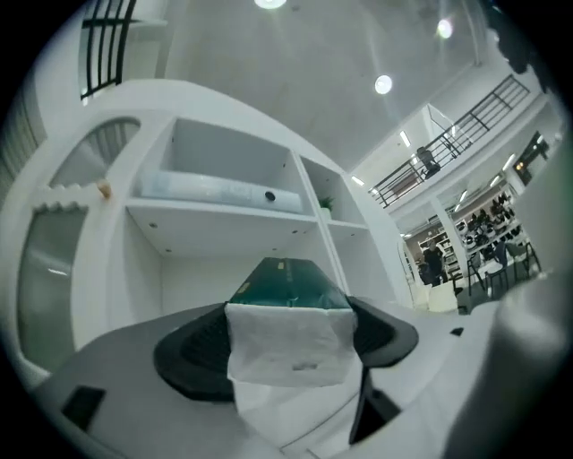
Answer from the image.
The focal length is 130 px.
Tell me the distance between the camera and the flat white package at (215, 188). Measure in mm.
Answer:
217
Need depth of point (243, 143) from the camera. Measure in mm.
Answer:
386
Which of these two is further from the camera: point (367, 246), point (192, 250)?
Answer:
point (367, 246)
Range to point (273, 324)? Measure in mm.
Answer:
81
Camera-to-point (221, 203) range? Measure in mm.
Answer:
216
